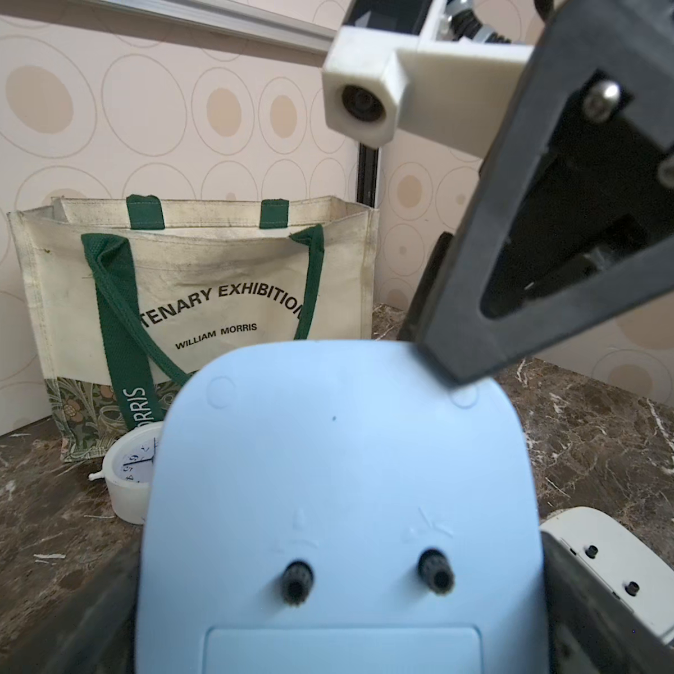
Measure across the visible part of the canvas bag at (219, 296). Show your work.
Actual span: about 32.9 cm
Opposite edges: (35, 336), (373, 263)
Apparent span = sqrt((373 - 35)^2 + (336 - 263)^2) = 346 px
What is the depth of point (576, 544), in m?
0.294
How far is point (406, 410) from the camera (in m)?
0.086
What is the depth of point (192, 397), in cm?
8.6
